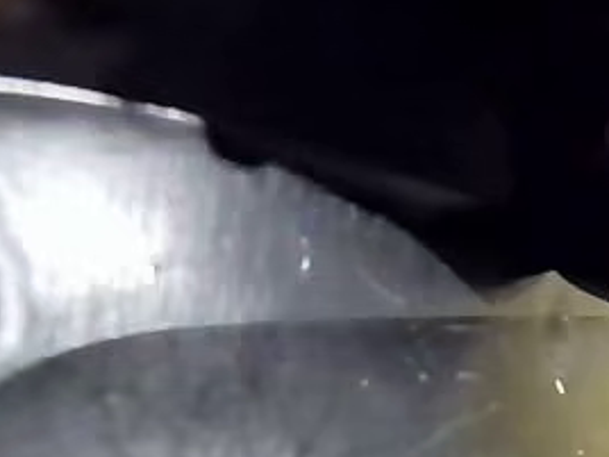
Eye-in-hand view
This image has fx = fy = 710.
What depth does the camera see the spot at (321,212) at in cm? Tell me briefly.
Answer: The spot at (321,212) lies at roughly 9.0cm from the camera.
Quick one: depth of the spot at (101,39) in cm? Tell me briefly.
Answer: The depth of the spot at (101,39) is 8.2cm.
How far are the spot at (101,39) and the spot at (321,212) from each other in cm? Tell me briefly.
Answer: The real-world distance between the spot at (101,39) and the spot at (321,212) is approximately 2.9cm.
